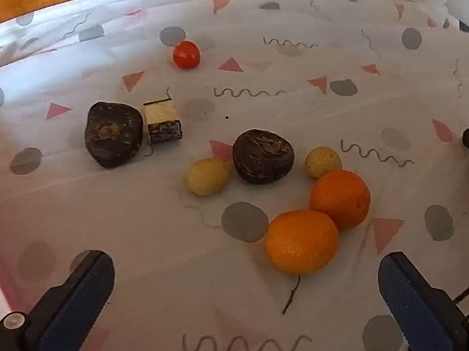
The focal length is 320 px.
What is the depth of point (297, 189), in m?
0.226
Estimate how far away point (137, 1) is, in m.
0.389
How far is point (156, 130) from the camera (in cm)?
22.8
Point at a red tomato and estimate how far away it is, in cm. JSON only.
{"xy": [186, 52], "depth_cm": 30.5}
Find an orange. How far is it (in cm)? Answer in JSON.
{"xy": [301, 239], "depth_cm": 16.5}
